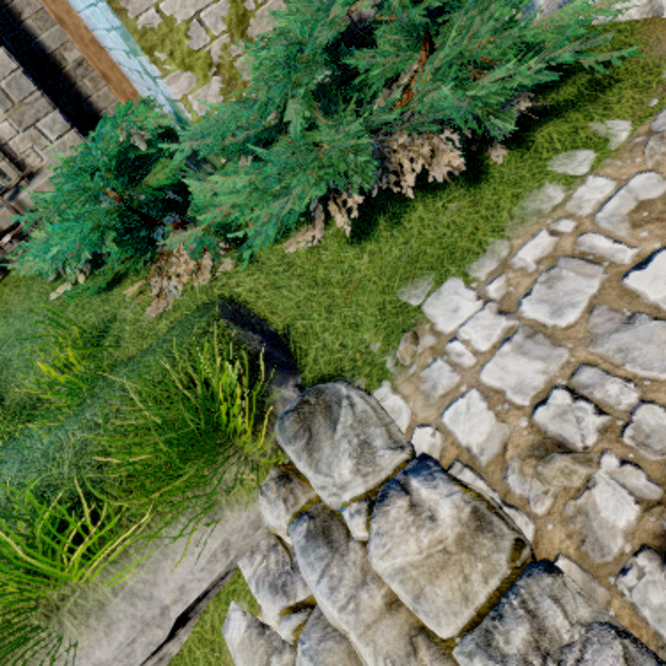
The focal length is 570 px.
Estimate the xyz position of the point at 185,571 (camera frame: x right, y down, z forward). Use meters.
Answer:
(-0.79, 1.25, 3.18)

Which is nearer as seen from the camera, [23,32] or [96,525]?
[96,525]

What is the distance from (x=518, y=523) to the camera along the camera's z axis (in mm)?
2291

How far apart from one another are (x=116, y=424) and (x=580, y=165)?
311cm

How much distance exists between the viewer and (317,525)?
9.70 feet

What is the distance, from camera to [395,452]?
277 cm

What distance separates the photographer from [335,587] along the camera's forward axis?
2693 millimetres

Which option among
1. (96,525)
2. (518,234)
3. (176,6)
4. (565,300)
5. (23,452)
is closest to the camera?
(565,300)

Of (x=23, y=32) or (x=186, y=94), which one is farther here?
(x=23, y=32)

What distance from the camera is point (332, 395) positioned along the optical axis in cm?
321

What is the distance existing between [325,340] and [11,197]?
4.72 metres

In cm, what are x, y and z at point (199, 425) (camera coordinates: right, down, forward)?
(-71, 48, 308)

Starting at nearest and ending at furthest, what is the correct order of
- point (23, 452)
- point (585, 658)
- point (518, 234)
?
point (585, 658), point (518, 234), point (23, 452)

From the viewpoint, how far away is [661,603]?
1851mm

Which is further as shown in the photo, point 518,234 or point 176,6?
point 176,6

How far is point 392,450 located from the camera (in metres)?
2.79

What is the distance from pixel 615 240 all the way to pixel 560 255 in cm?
25

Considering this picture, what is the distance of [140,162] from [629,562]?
4263mm

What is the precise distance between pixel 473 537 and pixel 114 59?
5.81 meters

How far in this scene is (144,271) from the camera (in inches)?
181

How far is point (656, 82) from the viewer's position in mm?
3000

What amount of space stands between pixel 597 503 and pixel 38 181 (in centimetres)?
641

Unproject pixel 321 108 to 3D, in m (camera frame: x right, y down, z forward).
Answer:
(-0.07, -1.37, 3.32)
